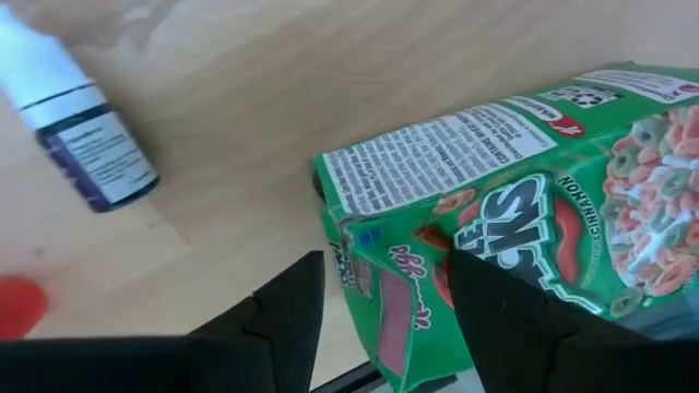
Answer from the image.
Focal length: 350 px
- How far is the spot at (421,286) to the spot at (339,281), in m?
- 0.052 m
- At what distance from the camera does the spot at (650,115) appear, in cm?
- 8.7 cm
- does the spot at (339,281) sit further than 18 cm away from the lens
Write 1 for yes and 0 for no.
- 0
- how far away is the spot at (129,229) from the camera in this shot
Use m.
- 0.112 m
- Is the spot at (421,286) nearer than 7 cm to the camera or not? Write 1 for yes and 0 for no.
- 0
